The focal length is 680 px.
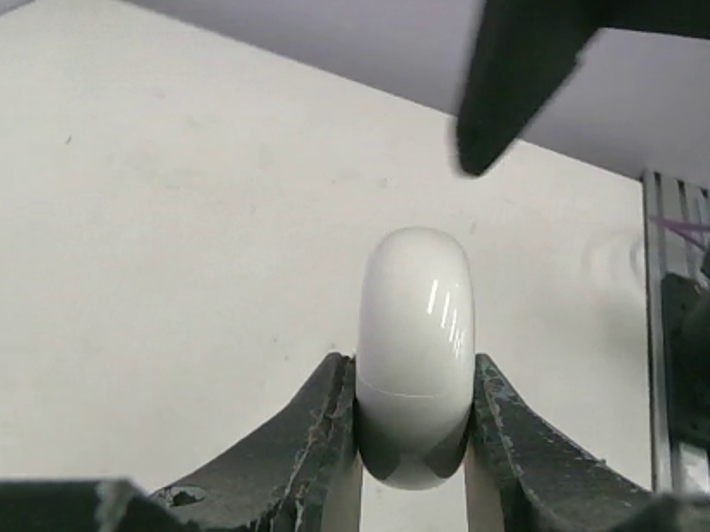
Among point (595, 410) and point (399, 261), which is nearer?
point (399, 261)

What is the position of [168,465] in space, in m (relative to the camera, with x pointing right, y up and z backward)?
(-0.104, -0.112, -0.386)

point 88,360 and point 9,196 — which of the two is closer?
point 88,360

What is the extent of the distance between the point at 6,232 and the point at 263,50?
0.401 meters

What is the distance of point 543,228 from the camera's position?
25.11 inches

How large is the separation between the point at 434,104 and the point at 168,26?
0.318m

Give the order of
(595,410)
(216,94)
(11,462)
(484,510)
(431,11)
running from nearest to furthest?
(484,510)
(11,462)
(595,410)
(216,94)
(431,11)

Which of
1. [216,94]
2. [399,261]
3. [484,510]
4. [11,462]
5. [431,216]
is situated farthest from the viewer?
[216,94]

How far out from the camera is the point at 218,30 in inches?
33.59

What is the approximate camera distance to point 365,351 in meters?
0.114

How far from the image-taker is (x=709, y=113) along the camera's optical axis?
731 millimetres

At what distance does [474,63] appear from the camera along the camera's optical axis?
0.139 meters

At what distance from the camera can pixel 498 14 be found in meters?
0.136

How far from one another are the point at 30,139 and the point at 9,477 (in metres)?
0.321

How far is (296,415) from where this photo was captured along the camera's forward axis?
0.105 metres

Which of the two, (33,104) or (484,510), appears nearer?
(484,510)

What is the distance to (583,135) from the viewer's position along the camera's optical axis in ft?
2.593

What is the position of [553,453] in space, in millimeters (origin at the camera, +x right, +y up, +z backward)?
(26, -25, -87)

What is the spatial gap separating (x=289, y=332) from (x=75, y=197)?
8.09 inches

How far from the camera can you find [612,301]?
0.576 meters

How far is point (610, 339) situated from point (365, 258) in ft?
0.695

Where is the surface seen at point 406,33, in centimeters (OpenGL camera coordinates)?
(6.1, 26.7, -78.5)

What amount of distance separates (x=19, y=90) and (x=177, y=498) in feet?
2.151
